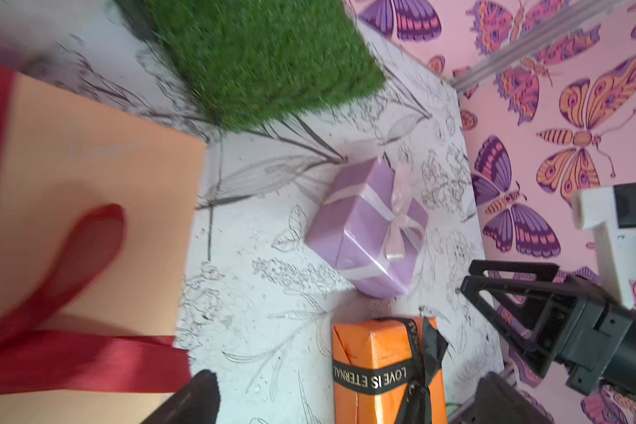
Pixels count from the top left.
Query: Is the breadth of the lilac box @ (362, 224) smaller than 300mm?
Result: Yes.
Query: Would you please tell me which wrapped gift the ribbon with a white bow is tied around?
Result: The purple one
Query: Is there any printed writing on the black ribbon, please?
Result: Yes, there is.
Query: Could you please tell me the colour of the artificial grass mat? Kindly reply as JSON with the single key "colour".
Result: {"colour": "green"}
